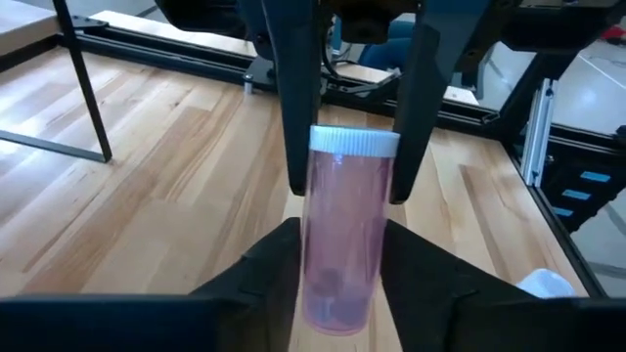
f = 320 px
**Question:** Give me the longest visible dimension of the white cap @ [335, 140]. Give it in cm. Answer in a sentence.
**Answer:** The actual length of the white cap @ [335, 140] is close to 2.6 cm.

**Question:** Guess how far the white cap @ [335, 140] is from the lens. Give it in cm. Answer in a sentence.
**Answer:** The camera's distance to the white cap @ [335, 140] comes out to 9.0 cm.

